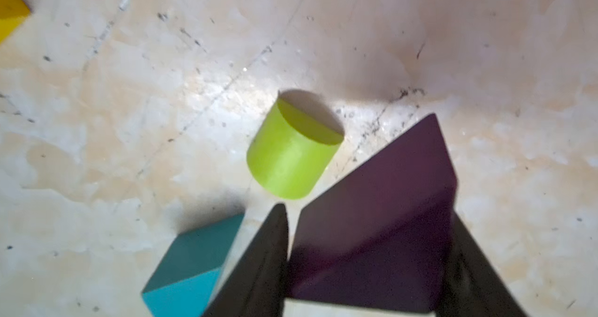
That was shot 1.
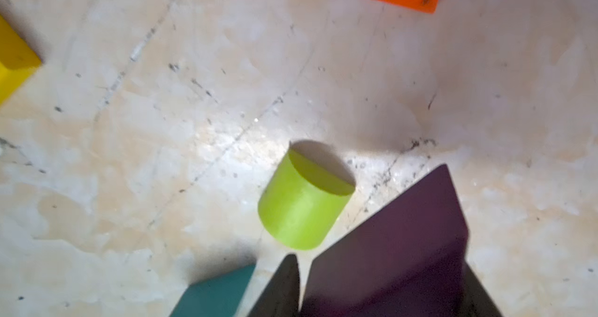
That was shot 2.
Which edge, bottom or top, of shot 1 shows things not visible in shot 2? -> bottom
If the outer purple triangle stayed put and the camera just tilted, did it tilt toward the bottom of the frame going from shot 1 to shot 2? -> no
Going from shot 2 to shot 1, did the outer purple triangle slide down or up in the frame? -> up
